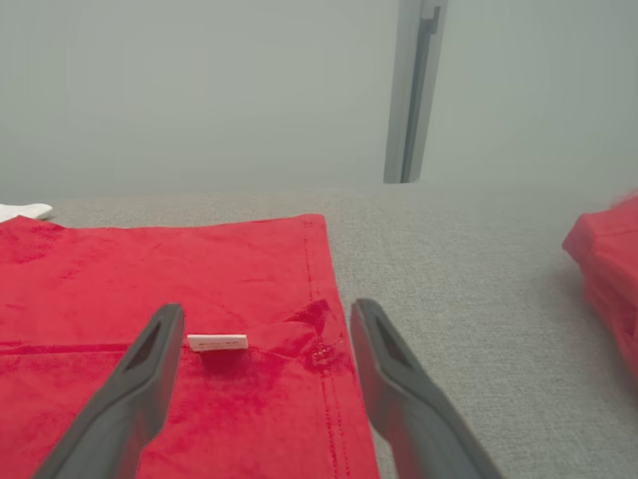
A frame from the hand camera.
**Of the two, the point at (446, 355) and the point at (64, 171), which is closest to the camera?
(A) the point at (446, 355)
(B) the point at (64, 171)**
(A)

**Of the two, the point at (304, 477) and the point at (156, 271), which is closest to the camera?
(A) the point at (304, 477)
(B) the point at (156, 271)**
(A)

**Of the two, the point at (379, 258) and the point at (393, 149), which is closest to the camera?
(A) the point at (393, 149)
(B) the point at (379, 258)**
(B)

**Checking: how far is the point at (393, 149) from the point at (379, 258)?
(A) 47 cm
(B) 70 cm
(C) 105 cm**
(A)

